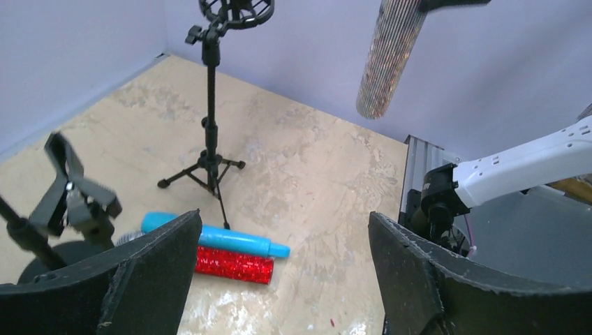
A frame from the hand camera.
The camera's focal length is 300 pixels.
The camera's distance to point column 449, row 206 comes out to 49.7 cm.
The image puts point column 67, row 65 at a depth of 60.7 cm.
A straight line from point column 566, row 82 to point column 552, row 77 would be 2.8 cm long.
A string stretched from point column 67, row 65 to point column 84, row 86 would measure 6.0 cm.
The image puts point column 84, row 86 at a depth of 65.9 cm.
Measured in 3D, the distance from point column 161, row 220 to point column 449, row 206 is 46.5 cm.
